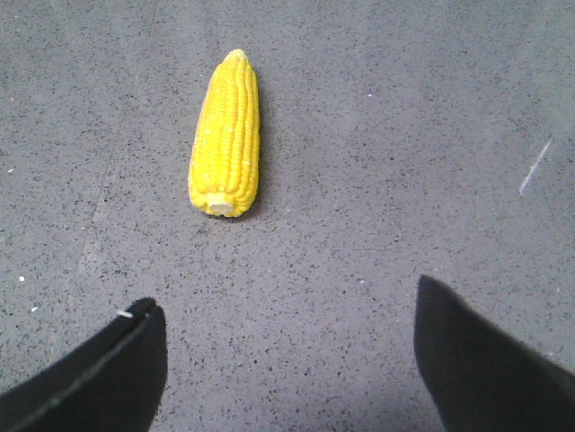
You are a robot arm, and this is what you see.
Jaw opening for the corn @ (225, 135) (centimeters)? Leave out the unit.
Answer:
4.9
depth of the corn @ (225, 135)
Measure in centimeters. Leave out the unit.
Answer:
33.0
